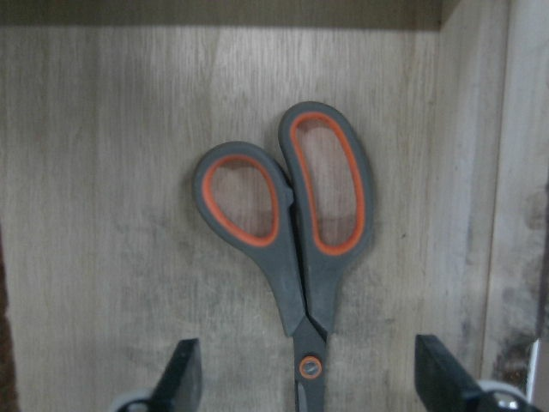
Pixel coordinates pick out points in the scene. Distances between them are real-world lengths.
How far do you reckon point (341, 333) is from point (245, 102)?
11.8 cm
Camera distance of point (276, 125)?
18.1 cm
When you look at this photo, can you tell me which of the two, point (478, 153) or point (341, 333), is positioned farther away from the camera that took it?
point (341, 333)
Please report the distance between the lens and point (245, 102).
18.0 cm
please estimate depth for point (286, 239)
17.6 cm
How far does point (415, 261) lie from the point of view of this shot?
18.9 cm
Estimate, in the real 3D scene, the distance from point (286, 239) to point (276, 125).
5.2 cm
Please tell me the depth of point (50, 124) as seen from the camera.
18.0 cm
